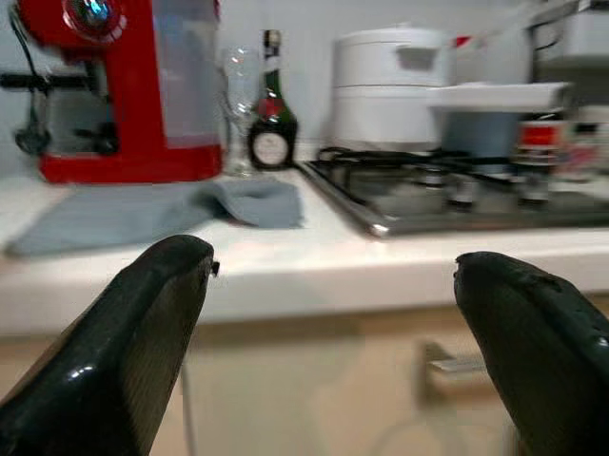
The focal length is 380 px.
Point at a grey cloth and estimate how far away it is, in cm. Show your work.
Pixel: (162, 213)
Edges: (29, 225), (299, 195)
Size in the image = sqrt((299 - 29)^2 + (225 - 195)^2) = 272 px
Actual size ≈ 26.4 cm
Distance = focal length * actual size / size in the image = 380 * 26.4 / 272 = 36.9 cm
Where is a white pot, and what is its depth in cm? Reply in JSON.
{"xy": [395, 85], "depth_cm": 54.6}
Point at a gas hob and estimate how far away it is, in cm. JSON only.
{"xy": [448, 199], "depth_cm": 35.0}
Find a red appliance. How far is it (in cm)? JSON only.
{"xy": [125, 85], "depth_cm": 52.1}
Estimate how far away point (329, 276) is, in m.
0.26
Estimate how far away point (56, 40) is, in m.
0.49
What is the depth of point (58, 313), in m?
0.23
